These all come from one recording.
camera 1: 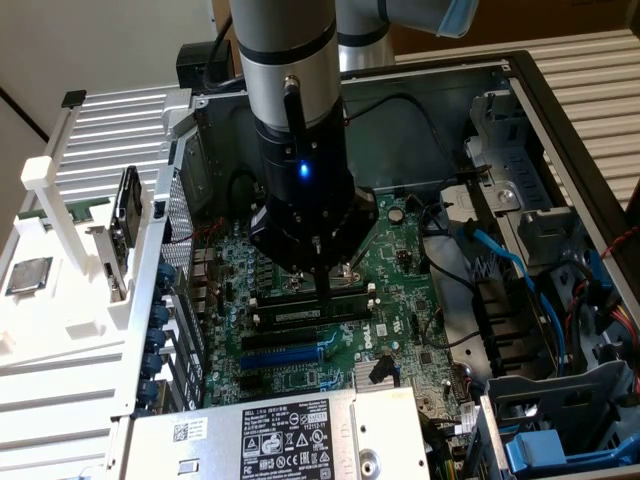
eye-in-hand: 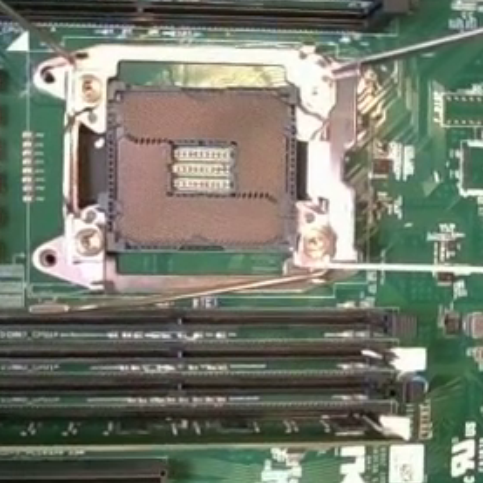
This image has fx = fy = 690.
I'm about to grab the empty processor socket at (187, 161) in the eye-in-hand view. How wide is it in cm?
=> 5.7 centimetres
